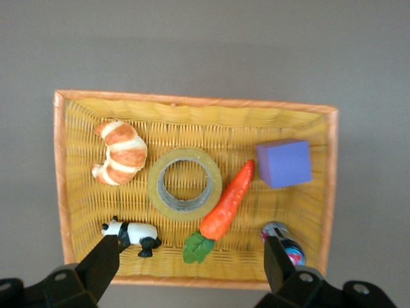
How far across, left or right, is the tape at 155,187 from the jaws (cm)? 6.7 to the left
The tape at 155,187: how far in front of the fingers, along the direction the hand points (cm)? 20.5
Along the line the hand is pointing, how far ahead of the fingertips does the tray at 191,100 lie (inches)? 7.5
